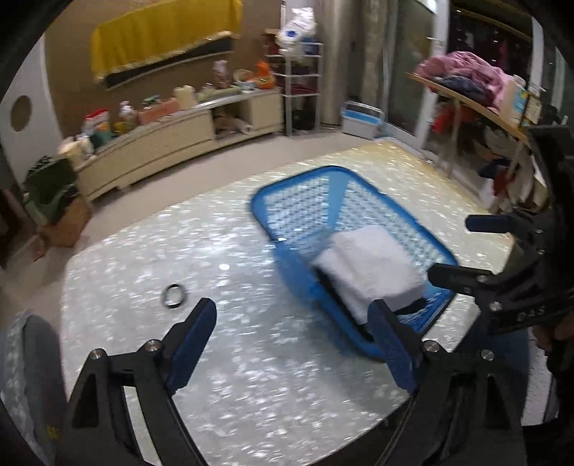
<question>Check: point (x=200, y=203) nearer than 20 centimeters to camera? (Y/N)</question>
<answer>N</answer>
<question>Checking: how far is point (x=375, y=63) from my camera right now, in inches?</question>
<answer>~54.4 inches</answer>
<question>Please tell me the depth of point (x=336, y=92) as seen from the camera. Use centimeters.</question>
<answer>~159.7 centimeters</answer>
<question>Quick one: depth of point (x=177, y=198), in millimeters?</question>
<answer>~1195 millimeters</answer>
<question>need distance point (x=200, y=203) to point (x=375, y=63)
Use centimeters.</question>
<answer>~199.9 centimeters</answer>
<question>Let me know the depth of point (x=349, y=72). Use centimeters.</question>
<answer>~156.2 centimeters</answer>
